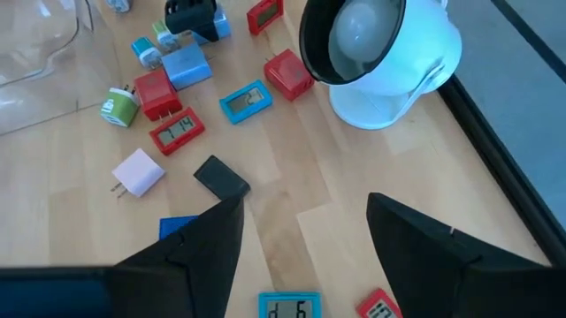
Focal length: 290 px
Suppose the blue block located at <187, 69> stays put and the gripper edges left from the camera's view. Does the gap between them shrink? Yes.
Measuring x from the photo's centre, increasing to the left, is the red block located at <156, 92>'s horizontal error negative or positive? Positive.
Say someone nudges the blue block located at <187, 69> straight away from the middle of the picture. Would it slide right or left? Left.
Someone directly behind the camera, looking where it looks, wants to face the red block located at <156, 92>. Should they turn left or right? Left.
